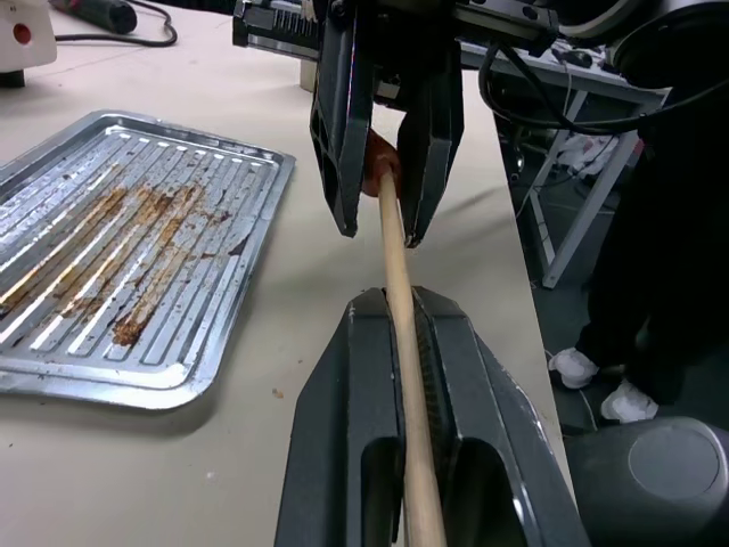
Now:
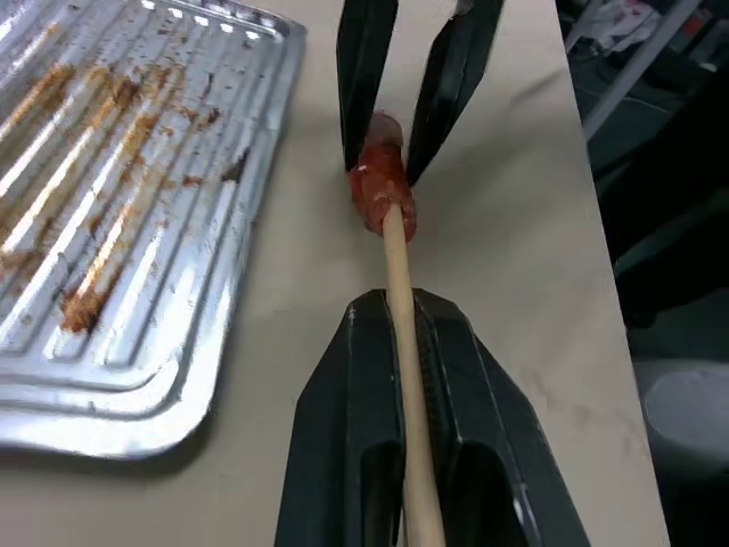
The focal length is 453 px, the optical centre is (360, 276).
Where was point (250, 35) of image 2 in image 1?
[253, 165]
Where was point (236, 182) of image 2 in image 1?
[239, 255]
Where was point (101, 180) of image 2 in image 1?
[144, 256]
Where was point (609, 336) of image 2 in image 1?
[528, 352]
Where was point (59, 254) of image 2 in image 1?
[113, 299]
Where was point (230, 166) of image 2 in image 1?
[235, 246]
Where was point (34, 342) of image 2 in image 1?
[95, 350]
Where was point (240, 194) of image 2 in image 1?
[242, 260]
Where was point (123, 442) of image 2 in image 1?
[153, 404]
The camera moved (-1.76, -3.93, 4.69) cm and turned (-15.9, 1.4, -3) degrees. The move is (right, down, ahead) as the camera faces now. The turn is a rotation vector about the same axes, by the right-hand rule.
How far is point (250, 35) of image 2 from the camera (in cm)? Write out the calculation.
In image 1: (253, 165)
Lens distortion: small
Corrected for the turn = (253, 165) rotated by (15.9, -1.4, 3) degrees = (238, 10)
Shift in y = 10 - 35 = -25 px
Pixels from centre = 10 - 276 = -266 px
Depth = (focal length * move down - pixels from centre * move ahead) / shift = (453 * (-3.93) - (-266) * 4.69) / (-25) = (-1780.29 - (-1247.54)) / (-25) = -532.75 / (-25) = 21.3 cm
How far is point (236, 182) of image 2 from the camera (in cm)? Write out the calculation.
In image 1: (239, 255)
Lens distortion: small
Corrected for the turn = (239, 255) rotated by (15.9, -1.4, 3) degrees = (225, 116)
Shift in y = 116 - 182 = -66 px
Pixels from centre = 116 - 276 = -160 px
Depth = (focal length * move down - pixels from centre * move ahead) / shift = (453 * (-3.93) - (-160) * 4.69) / (-66) = (-1780.29 - (-750.4)) / (-66) = -1029.89 / (-66) = 15.6 cm
